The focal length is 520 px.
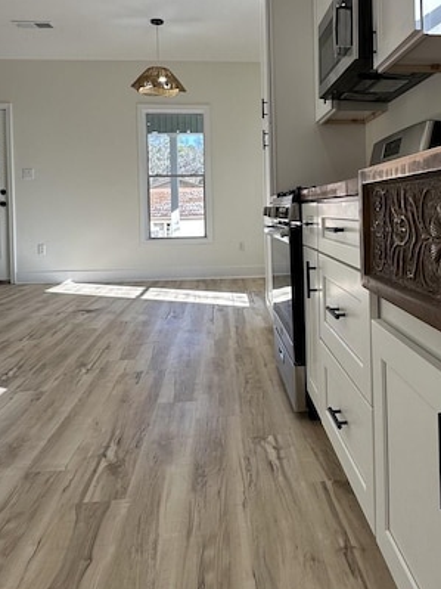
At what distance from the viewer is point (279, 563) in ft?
4.48

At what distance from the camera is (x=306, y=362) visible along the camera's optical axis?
7.09 ft

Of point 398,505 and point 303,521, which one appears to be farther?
point 303,521

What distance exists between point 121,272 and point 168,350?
3.31 meters

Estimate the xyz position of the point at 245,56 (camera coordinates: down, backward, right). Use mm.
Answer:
(-2851, -5906, 309)

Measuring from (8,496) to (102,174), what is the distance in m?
5.04

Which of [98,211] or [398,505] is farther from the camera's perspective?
[98,211]

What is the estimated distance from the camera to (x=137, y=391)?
2.65m

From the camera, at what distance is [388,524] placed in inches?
43.7

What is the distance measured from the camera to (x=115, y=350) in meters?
3.43

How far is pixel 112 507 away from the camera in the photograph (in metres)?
1.68

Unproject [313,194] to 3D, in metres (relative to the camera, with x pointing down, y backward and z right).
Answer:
(-0.37, -1.84, 0.34)

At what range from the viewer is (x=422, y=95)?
6.61ft

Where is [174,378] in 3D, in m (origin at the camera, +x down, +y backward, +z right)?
(0.40, -2.81, -0.21)

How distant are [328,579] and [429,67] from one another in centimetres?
158

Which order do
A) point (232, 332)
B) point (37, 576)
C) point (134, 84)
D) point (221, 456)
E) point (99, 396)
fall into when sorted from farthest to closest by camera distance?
point (134, 84)
point (232, 332)
point (99, 396)
point (221, 456)
point (37, 576)

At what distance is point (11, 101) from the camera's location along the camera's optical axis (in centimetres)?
614

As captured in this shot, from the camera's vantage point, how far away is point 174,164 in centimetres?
634

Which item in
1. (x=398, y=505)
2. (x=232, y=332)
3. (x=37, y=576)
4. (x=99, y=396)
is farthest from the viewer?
(x=232, y=332)

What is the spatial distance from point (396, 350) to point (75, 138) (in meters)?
5.98

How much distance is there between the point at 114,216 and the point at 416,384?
5.86 m

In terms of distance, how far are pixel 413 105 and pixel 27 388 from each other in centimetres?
228
